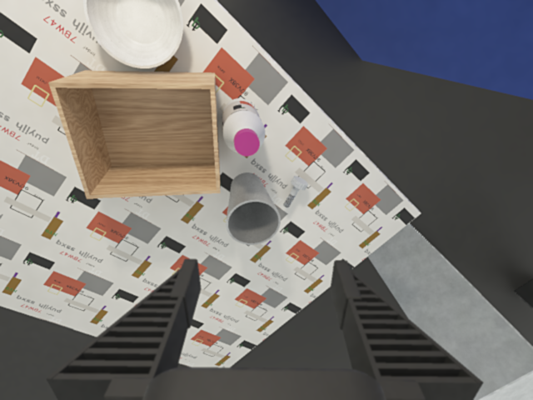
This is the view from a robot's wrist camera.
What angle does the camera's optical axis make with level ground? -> 58 degrees
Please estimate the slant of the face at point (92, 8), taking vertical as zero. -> 23 degrees
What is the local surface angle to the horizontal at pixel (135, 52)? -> 48 degrees
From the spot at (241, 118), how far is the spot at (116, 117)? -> 19.3 centimetres
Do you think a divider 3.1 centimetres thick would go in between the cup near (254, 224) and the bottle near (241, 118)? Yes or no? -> Yes
